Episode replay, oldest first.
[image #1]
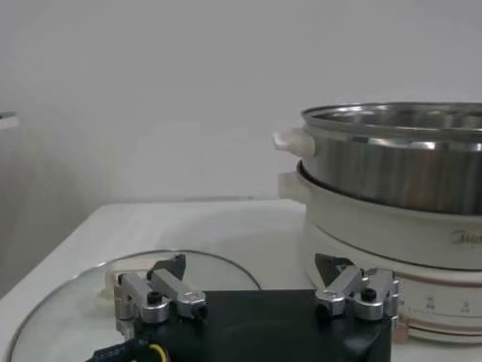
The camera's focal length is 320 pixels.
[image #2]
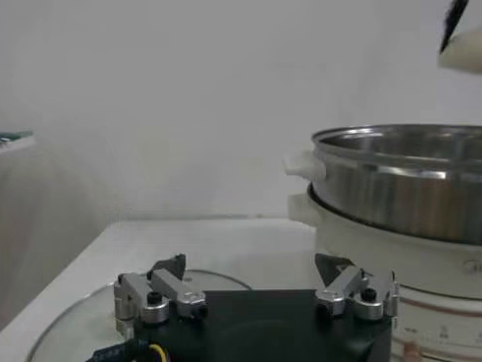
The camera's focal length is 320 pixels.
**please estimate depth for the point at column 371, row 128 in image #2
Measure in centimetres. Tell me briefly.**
50.4 cm, roughly.

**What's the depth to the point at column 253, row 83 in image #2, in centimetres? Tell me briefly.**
Around 67.8 cm.

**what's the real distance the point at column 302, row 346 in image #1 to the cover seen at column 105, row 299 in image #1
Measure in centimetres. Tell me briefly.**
My estimate is 33.7 cm.

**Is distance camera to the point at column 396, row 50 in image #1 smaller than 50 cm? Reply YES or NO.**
NO

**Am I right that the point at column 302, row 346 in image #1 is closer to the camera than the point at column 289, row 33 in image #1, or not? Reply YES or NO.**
YES

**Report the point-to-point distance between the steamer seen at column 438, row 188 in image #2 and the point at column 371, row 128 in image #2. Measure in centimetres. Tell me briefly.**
That's roughly 24.3 cm.

